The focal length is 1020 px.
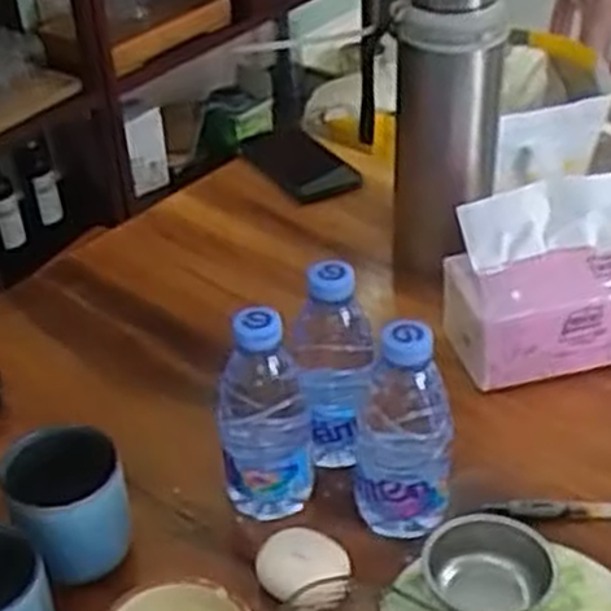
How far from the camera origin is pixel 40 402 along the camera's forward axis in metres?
0.858

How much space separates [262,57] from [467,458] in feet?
6.706

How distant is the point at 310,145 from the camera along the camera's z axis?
1.268m

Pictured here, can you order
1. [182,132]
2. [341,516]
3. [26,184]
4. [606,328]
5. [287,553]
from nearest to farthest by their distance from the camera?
1. [287,553]
2. [341,516]
3. [606,328]
4. [26,184]
5. [182,132]

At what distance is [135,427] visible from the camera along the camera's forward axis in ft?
2.704

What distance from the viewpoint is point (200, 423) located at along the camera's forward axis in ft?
2.647

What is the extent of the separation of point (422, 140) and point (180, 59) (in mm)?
1498

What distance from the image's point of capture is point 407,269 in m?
1.033

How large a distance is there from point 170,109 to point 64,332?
5.318 ft

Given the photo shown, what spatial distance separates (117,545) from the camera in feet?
2.214

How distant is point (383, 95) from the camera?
1226 millimetres

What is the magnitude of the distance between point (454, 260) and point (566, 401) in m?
0.144

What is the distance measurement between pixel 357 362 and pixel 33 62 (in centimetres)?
168.1

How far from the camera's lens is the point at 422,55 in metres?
0.862

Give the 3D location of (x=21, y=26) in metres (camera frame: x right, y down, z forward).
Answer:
(-0.630, -0.618, 2.237)

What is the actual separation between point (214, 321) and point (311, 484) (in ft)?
0.841

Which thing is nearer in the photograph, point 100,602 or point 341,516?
point 100,602

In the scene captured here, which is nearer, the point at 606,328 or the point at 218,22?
the point at 606,328

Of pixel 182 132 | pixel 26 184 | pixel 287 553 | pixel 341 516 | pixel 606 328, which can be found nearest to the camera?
pixel 287 553

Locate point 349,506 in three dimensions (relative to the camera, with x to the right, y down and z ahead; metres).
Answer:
(0.033, 0.151, 0.764)

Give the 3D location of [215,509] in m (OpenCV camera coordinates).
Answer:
(-0.067, 0.152, 0.750)

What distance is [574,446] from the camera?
0.792 meters

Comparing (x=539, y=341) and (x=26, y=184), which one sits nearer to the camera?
(x=539, y=341)
